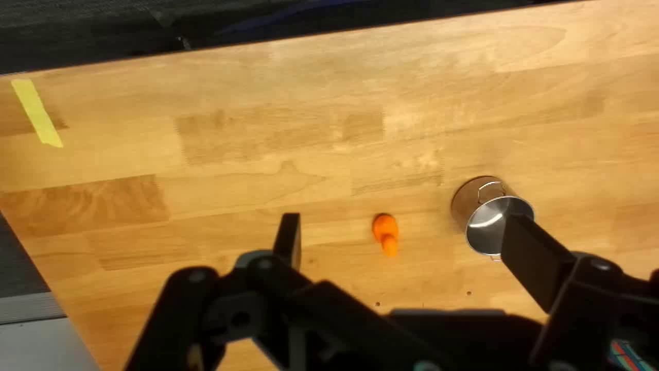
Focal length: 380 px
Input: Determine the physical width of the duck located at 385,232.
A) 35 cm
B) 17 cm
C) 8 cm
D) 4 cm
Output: D)
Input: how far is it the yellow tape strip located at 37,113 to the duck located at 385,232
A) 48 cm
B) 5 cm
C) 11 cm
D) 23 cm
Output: A)
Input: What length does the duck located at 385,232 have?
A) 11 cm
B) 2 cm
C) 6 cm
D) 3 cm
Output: C)
